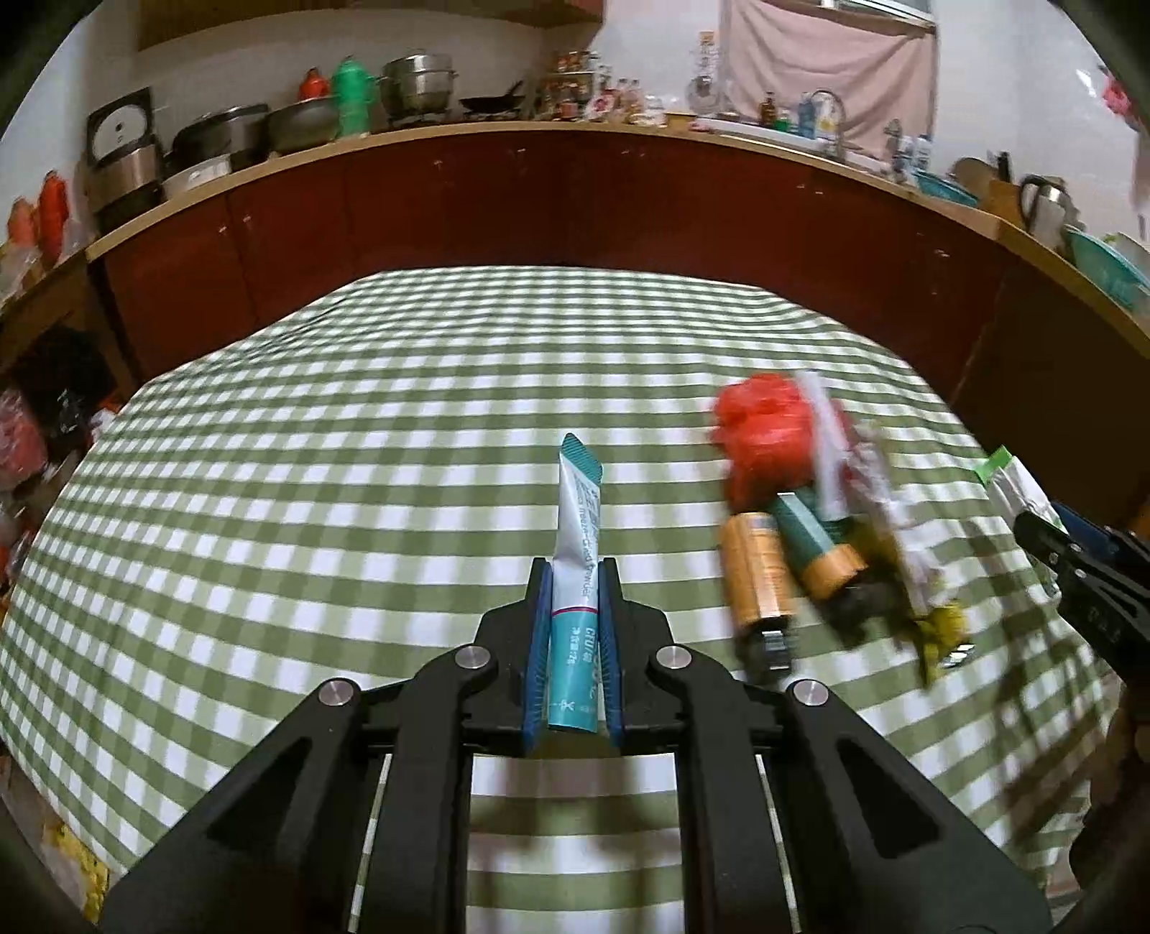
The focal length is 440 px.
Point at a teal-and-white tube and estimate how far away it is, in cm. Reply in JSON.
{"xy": [573, 689], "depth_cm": 9.2}
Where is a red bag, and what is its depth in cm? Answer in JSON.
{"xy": [760, 413], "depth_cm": 20.5}
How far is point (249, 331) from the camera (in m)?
0.873
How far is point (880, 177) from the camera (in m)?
1.282
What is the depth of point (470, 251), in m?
1.439
